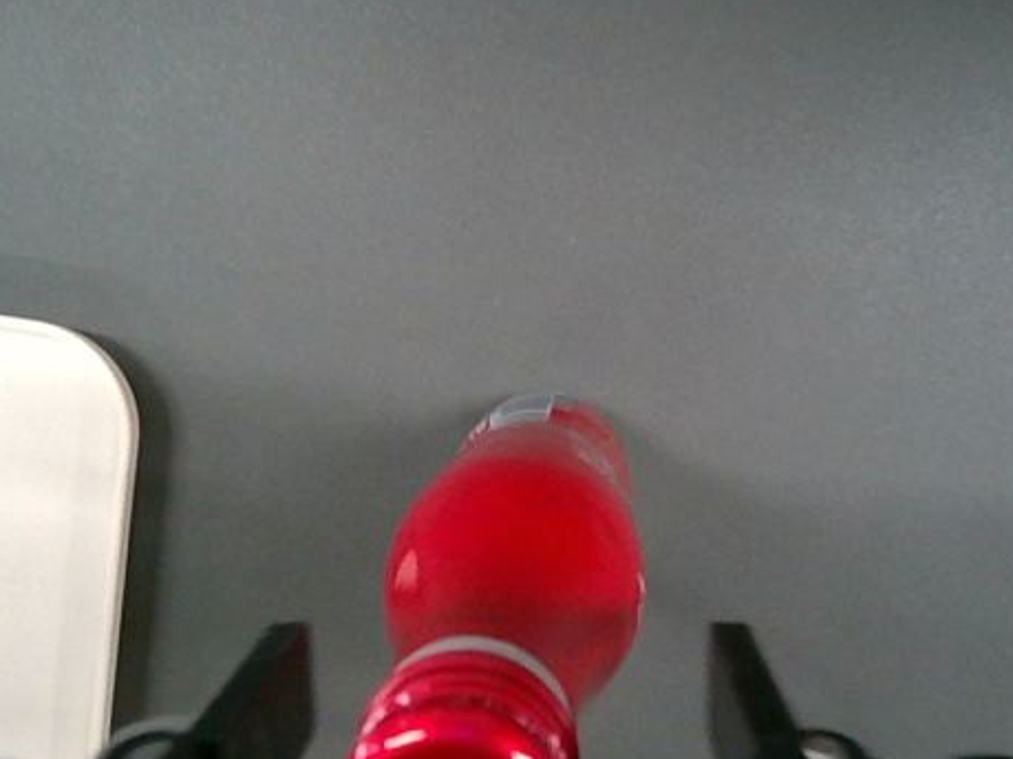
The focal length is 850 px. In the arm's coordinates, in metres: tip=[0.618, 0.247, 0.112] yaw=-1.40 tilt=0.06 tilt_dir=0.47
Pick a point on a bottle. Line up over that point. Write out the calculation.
Bottle: pixel (515, 590)
Spot straight below the gripper: (499, 652)
Gap right in the picture ≈ 0.005 m
Gap up in the picture ≈ 0.015 m
Picture right, in the arm's axes = (cos(yaw), sin(yaw)) = (cos(-1.40), sin(-1.40)) = (0.170, -0.985)
Picture up, in the arm's axes = (-sin(yaw), cos(yaw)) = (0.985, 0.170)
Move = gap right * picture right + gap up * picture up = 0.005 * (0.170, -0.985) + 0.015 * (0.985, 0.170) = (0.016, -0.002) m
Target = tip + move = (0.618, 0.247) + (0.016, -0.002) = (0.634, 0.245) m
Length of the move = sqrt(0.016^2 + (-0.002)^2) = 0.016 m
Lined up before moving (within 0.02 m)? 0.016 < 0.02, so yes
